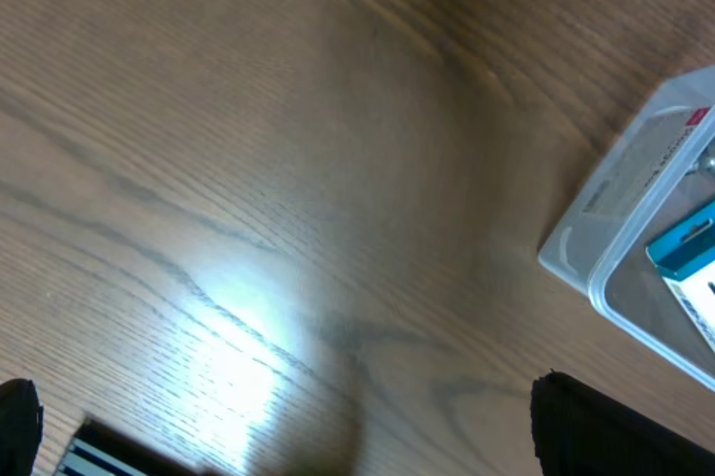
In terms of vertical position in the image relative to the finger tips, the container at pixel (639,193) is further up.
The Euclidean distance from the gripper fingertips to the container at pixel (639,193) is 11 inches.
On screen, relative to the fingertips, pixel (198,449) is lower.
